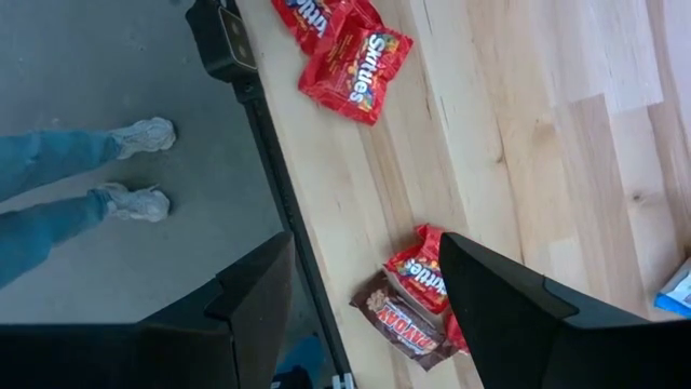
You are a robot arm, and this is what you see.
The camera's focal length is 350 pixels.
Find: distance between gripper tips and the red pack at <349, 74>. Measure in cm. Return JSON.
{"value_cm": 21.0}

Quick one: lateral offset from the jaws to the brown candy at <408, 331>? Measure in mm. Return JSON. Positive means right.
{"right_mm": 46}

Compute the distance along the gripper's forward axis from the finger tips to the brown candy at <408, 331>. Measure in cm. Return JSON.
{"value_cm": 14.7}

